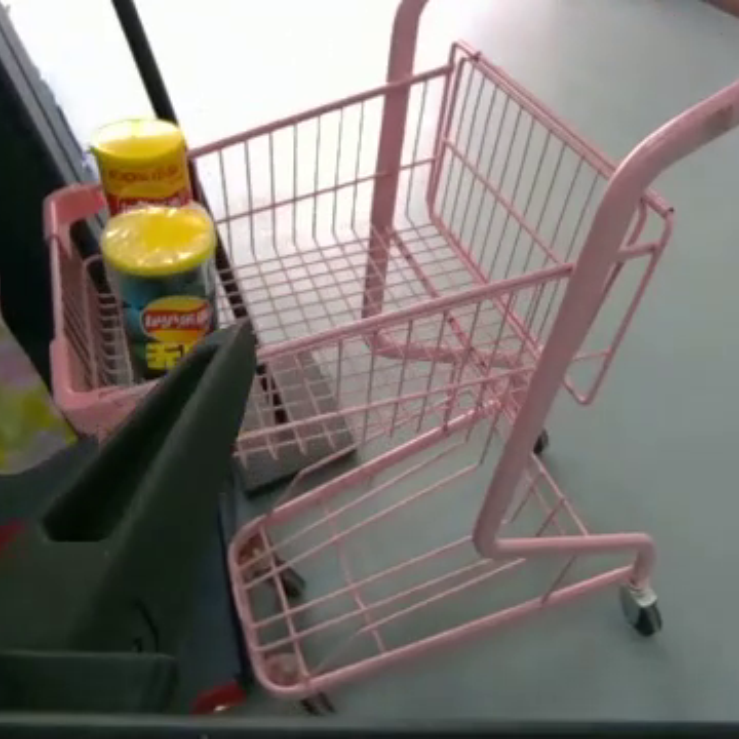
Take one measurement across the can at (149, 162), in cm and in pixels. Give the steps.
Actual size ≈ 6.4 cm
Opposite edges: (100, 170), (185, 157)
Size in the image = √((185 - 100)² + (170 - 157)²) = 86 px
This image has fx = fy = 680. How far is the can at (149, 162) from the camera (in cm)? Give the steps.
Distance = focal length × actual size / size in the image = 680 × 6.4 / 86 = 50.6 cm
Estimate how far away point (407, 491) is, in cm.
124.5
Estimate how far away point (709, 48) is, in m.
2.656
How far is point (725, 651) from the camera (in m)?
1.089
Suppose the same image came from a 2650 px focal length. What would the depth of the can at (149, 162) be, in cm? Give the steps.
Distance = focal length × actual size / size in the image = 2650 × 6.4 / 86 = 197.2 cm
